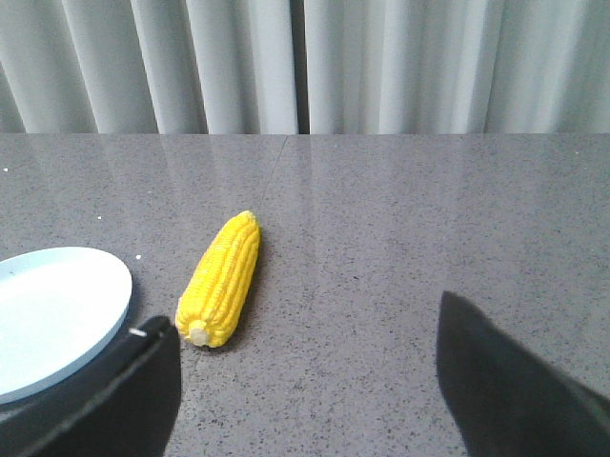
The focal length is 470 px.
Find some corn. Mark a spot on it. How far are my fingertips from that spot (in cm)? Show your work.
Where the fingertips would meet: at (314, 346), depth ≈ 11.7 cm
Corn: at (211, 304), depth ≈ 36.9 cm
Ahead = object depth − fingertip depth = 36.9 − 11.7 = 25.2 cm
Right of the fingertips ≈ -7.4 cm
Down from the fingertips ≈ 3.6 cm
Distance = √(ahead² + right² + down²) = √(25.2² + (-7.4)² + 3.6²) = 26.5 cm
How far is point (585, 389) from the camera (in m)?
0.077
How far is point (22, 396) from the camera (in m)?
0.357
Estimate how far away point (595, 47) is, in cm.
66.4
